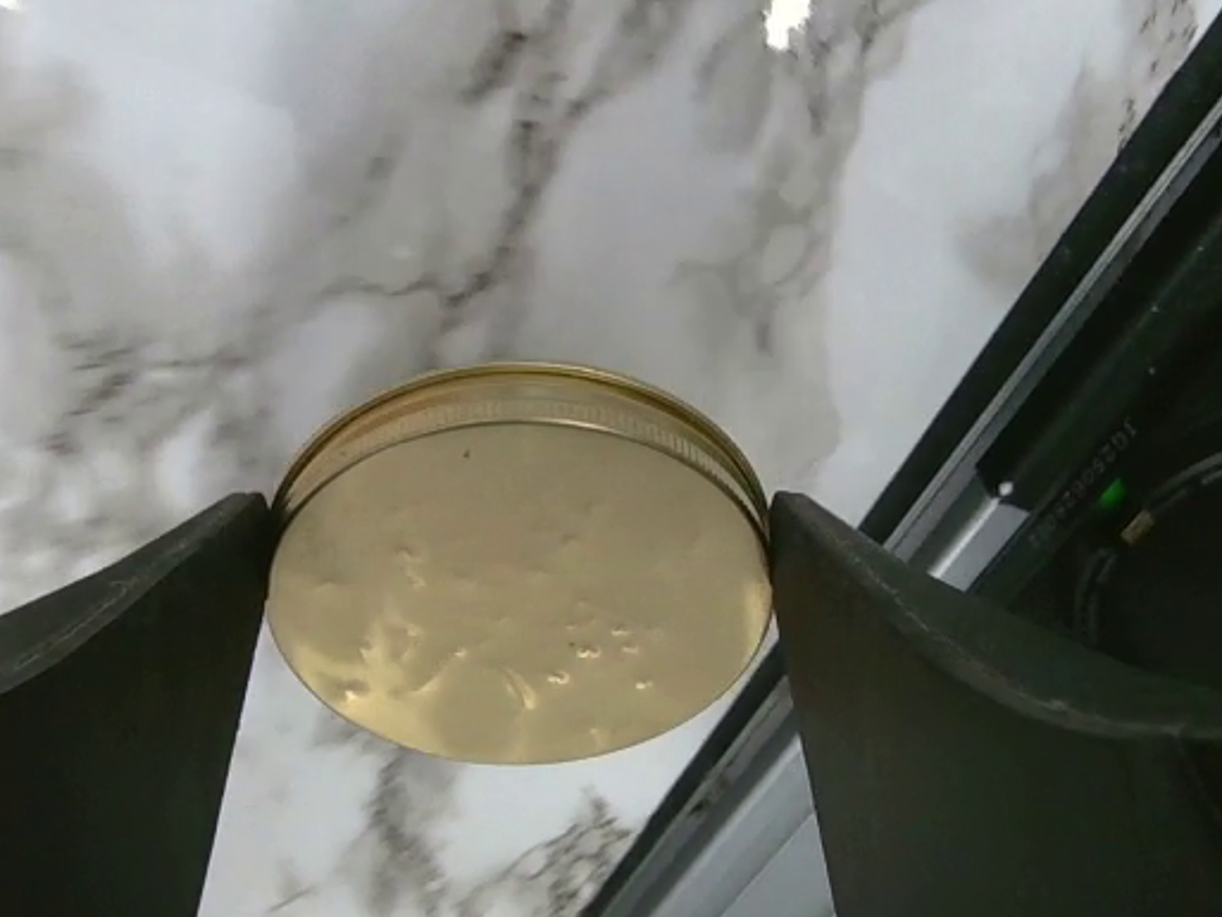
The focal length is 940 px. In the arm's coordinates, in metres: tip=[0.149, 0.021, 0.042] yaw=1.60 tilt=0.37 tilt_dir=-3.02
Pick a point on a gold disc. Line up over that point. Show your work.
Gold disc: pixel (513, 622)
Where the gripper would land: (526, 514)
Error right in the image ≈ -0.002 m
Error up in the image ≈ -0.012 m
Image right, in the arm's axes = (cos(yaw), sin(yaw)) = (cos(1.60), sin(1.60)) = (-0.029, 1.000)
Image up, in the arm's axes = (-sin(yaw), cos(yaw)) = (-1.000, -0.029)
Move = error right × image right + error up × image up = -0.002 × (-0.029, 1.000) + (-0.012) × (-1.000, -0.029) = (0.012, -0.002) m
Goal = tip + move = (0.149, 0.021) + (0.012, -0.002) = (0.161, 0.019) m
Distance to move = √(0.012² + (-0.002)²) = 0.012 m
Lined up already (within 0.02 m)? 0.012 < 0.02, so yes
